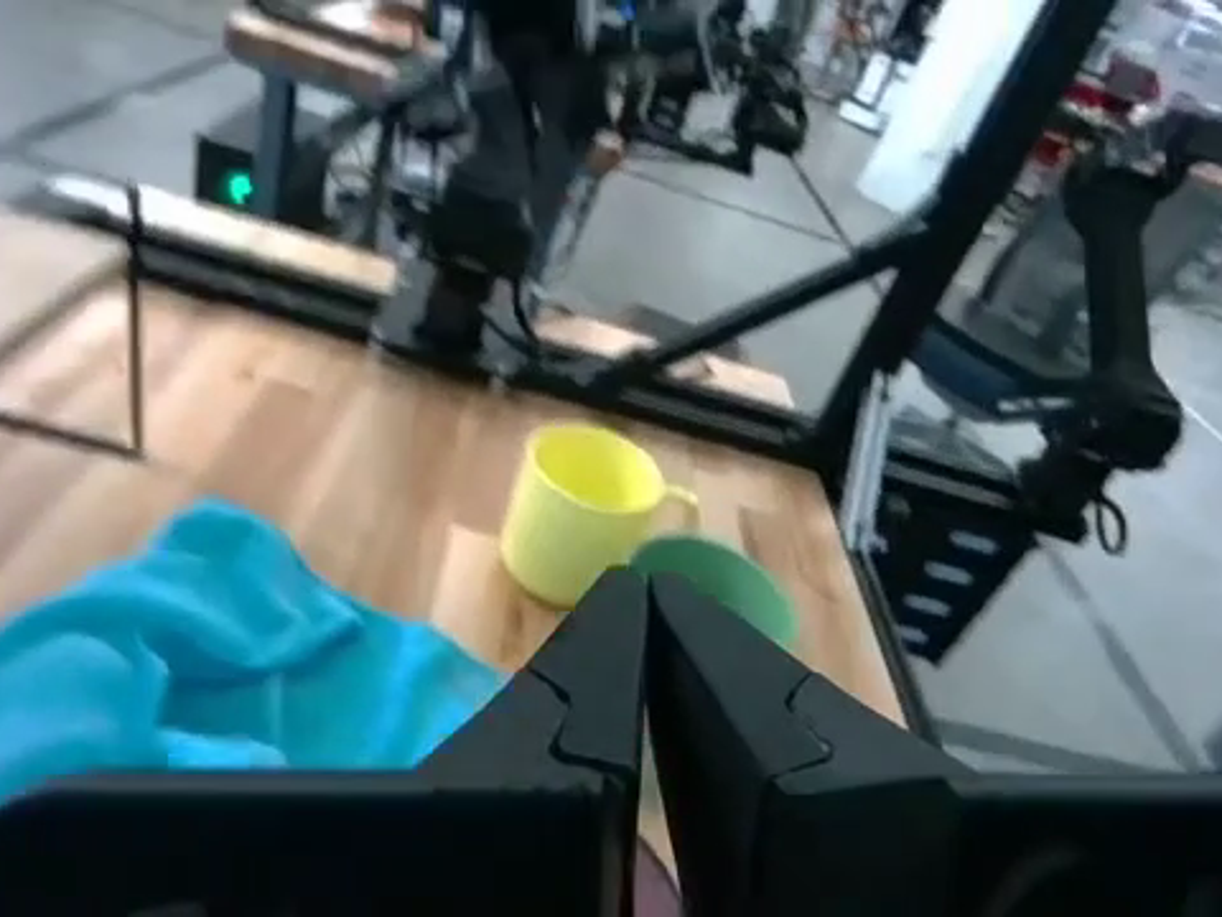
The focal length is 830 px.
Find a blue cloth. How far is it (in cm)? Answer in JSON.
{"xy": [199, 663], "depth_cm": 38.4}
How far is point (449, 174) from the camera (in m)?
0.64
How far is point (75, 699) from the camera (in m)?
0.34
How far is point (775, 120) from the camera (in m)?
1.45
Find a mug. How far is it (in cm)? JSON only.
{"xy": [571, 457], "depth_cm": 54.6}
